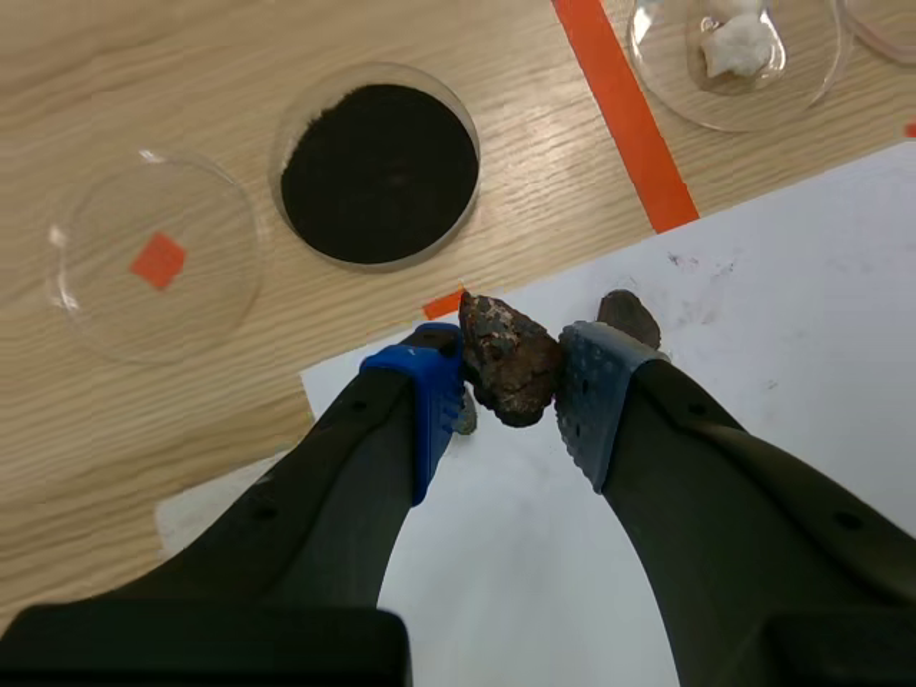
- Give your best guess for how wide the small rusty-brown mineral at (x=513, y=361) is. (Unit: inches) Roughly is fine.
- Close to 1 inch.
